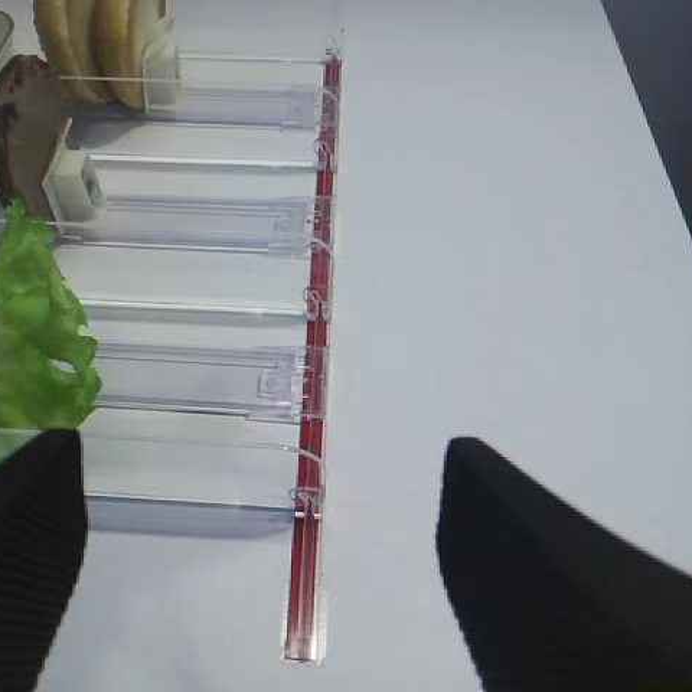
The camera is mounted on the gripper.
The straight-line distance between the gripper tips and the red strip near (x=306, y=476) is 18 centimeters.
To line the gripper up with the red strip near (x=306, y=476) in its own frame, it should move 2 centimeters to the right and 10 centimeters down.
